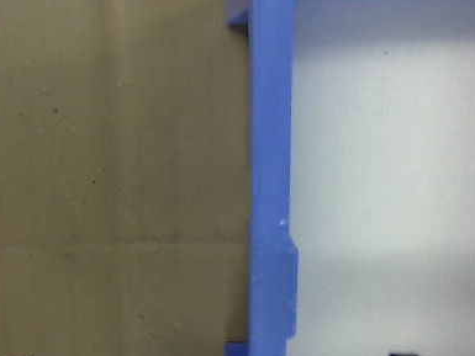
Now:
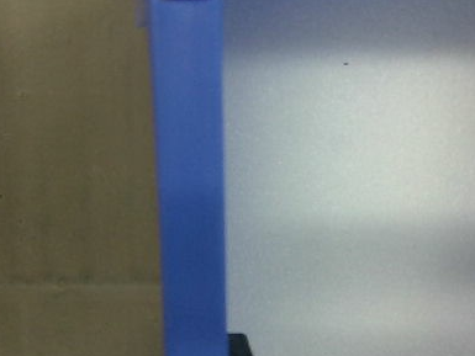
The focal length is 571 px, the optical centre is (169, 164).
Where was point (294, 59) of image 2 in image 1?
[349, 47]
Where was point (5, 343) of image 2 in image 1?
[106, 296]
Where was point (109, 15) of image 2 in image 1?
[194, 15]
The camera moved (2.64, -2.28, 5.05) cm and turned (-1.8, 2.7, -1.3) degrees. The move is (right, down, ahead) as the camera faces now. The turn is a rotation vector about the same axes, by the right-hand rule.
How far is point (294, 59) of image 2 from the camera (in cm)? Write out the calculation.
Same point in image 1: (349, 47)
Lens distortion: small
With the camera's turn undone = (349, 47) rotated by (1.8, -2.7, 1.3) degrees = (324, 34)
Shift in x = 324 - 294 = 30 px
Pixels from centre = 324 - 169 = 155 px
Depth = (focal length * move right - pixels from centre * move ahead) / shift = (571 * 2.64 - 155 * 5.05) / 30 = (1507.44 - 782.75) / 30 = 724.69 / 30 = 24.2 cm
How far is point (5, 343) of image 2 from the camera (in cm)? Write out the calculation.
Same point in image 1: (106, 296)
Lens distortion: small
With the camera's turn undone = (106, 296) rotated by (1.8, -2.7, 1.3) degrees = (76, 276)
Shift in x = 76 - 5 = 71 px
Pixels from centre = 76 - 169 = -93 px
Depth = (focal length * move right - pixels from centre * move ahead) / shift = (571 * 2.64 - (-93) * 5.05) / 71 = (1507.44 - (-469.65)) / 71 = 1977.09 / 71 = 27.8 cm
